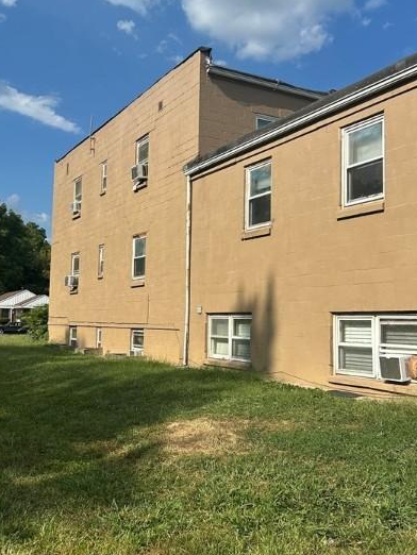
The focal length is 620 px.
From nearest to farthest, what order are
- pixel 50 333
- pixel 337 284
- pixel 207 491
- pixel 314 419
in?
pixel 207 491 → pixel 314 419 → pixel 337 284 → pixel 50 333

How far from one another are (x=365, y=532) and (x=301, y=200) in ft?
22.0

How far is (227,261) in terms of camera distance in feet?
40.2

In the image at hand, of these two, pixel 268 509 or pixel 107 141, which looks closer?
pixel 268 509

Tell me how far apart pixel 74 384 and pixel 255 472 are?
646 cm

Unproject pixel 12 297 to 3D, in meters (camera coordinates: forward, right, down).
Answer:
(60.63, -19.14, 1.91)

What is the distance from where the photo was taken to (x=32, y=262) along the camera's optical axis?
74.8m

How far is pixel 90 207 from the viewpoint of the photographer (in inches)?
798

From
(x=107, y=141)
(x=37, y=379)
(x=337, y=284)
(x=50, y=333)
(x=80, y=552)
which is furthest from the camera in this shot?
(x=50, y=333)

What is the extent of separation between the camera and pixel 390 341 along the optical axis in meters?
8.46

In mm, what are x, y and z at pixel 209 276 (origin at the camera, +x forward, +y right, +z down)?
(12837, 11, -14)

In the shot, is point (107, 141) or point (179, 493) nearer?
point (179, 493)

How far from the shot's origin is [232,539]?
3.95m

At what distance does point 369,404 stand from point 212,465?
10.00 ft

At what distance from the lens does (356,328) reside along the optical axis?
9062 mm

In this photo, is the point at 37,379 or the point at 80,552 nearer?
the point at 80,552

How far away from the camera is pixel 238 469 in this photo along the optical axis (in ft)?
17.5

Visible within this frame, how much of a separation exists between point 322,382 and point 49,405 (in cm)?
408

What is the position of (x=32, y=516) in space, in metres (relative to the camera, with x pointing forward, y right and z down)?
(4.37, -1.23, 1.67)

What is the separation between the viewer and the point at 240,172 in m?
11.9

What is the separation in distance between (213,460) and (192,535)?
162 cm

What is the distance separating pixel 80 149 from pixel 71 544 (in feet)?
62.6

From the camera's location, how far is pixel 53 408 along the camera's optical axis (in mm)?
8804
